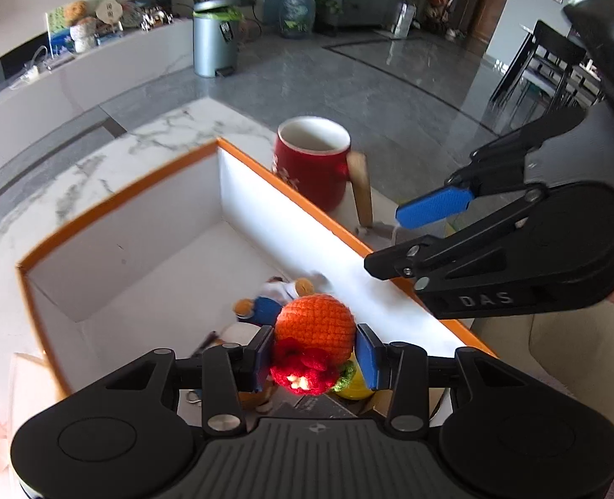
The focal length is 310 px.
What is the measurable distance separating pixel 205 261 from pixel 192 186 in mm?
78

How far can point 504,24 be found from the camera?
2357 mm

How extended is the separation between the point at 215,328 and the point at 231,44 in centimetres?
158.0

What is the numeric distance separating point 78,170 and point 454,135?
61.95 inches

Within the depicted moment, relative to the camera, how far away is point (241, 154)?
0.794ft

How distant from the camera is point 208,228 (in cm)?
31.1

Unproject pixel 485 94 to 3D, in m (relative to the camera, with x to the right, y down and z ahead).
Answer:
(1.401, -1.247, 1.981)

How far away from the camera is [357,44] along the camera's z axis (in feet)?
6.836

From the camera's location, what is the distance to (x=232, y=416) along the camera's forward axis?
0.063 meters

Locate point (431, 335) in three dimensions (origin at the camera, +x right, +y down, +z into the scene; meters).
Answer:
(0.091, 0.063, 0.213)

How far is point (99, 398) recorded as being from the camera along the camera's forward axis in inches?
2.31

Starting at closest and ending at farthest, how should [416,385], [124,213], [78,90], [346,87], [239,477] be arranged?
1. [239,477]
2. [416,385]
3. [124,213]
4. [78,90]
5. [346,87]

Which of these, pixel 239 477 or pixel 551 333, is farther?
pixel 551 333

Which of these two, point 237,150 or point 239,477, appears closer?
point 239,477

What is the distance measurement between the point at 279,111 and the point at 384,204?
1059mm

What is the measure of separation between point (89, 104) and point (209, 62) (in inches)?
25.97

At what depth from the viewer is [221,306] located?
0.911 feet

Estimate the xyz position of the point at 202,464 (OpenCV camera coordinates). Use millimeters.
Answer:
(-20, 40, 46)

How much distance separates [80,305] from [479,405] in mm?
296

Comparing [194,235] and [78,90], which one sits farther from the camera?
[78,90]

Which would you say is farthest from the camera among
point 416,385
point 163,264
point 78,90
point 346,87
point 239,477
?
point 346,87

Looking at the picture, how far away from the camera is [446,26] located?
3.152 m

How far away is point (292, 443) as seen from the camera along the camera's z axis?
0.054 meters
